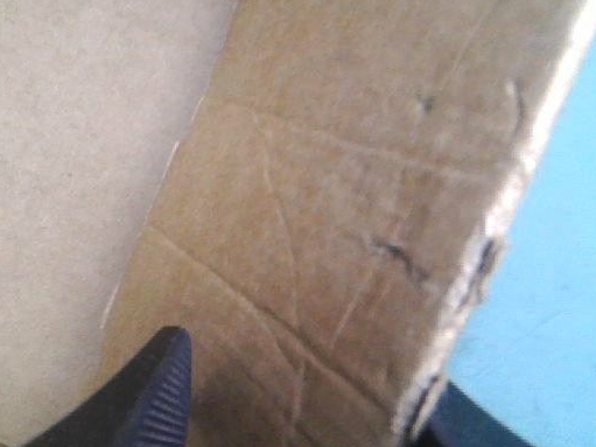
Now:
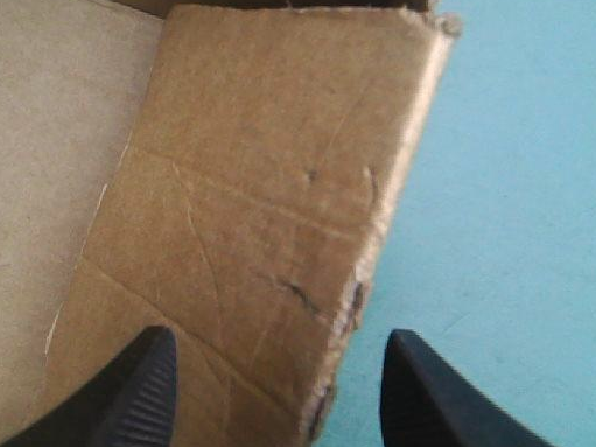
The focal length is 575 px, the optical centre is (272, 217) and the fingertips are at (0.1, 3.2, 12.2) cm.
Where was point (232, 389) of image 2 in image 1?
[306, 374]
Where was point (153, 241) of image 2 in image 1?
[223, 201]
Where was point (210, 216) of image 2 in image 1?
[291, 168]
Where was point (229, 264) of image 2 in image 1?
[310, 224]
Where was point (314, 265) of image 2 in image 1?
[424, 219]
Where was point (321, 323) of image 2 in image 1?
[431, 293]
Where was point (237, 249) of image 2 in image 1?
[322, 205]
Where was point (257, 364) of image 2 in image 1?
[339, 345]
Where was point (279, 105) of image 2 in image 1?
[388, 21]
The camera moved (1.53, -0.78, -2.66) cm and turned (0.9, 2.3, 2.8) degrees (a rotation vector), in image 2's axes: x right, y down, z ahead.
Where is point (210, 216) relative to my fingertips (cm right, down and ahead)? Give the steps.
Match in image 1: (291, 168)
Lens distortion: small
Without the rotation = (291, 168) rotated by (-0.9, -2.3, -2.8) degrees = (266, 177)
Shift in x = 266 − 210 = 56 px
Pixels from centre = 266 − 272 = -6 px
Depth = (focal length × move right − pixels from centre × move ahead) ÷ shift = (575 × 1.53 − (-6) × (-2.66)) ÷ 56 = (879.75 − 15.96) ÷ 56 = 863.79 ÷ 56 = 15.4 cm
Right of the camera = (x − centre x) × depth ÷ focal length = (210 − 272) × 15.4 ÷ 575 = -1.7 cm
Down from the camera = (y − centre y) × depth ÷ focal length = (216 − 217) × 15.4 ÷ 575 = 0.0 cm
From the fingertips = (right, down, depth) − fingertips = (-1.7, 0.0, 15.4) − (0.1, 3.2, 12.2) = (-1.8, -3.2, 3.2) cm
Is that point where the fingertips would close? no
